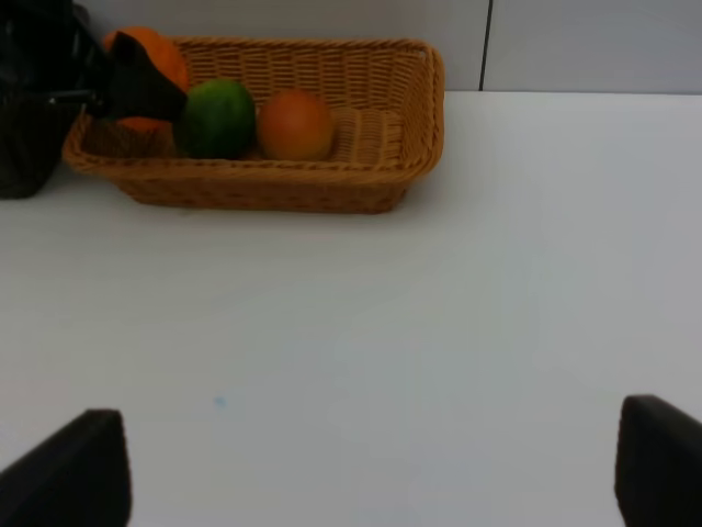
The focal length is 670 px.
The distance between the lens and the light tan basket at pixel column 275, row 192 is 0.522 m.
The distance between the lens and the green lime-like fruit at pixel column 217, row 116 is 0.551 m.
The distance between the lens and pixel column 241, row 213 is 0.554 m.
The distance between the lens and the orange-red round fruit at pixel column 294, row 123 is 0.551 m.
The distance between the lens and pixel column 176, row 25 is 0.625 m.
